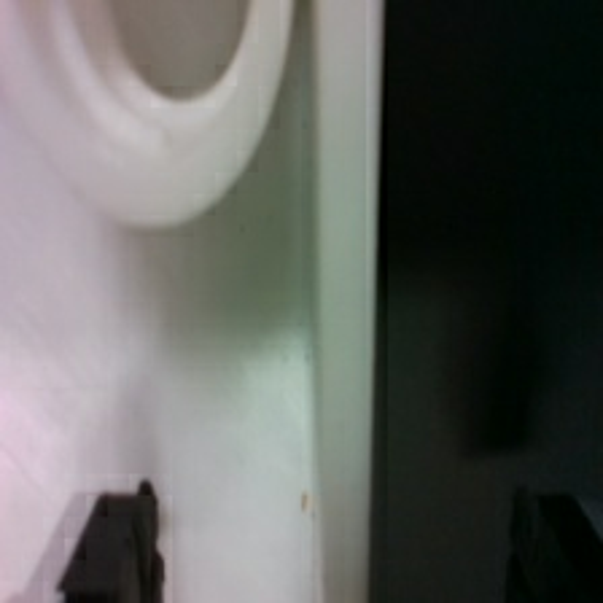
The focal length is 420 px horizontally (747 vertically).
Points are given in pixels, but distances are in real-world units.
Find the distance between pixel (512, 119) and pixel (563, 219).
~16 millimeters

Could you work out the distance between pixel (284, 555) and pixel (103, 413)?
~42 millimeters

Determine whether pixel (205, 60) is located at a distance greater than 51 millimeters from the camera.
Yes

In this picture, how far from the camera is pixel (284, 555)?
~96 millimeters

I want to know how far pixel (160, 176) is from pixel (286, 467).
~42 millimeters

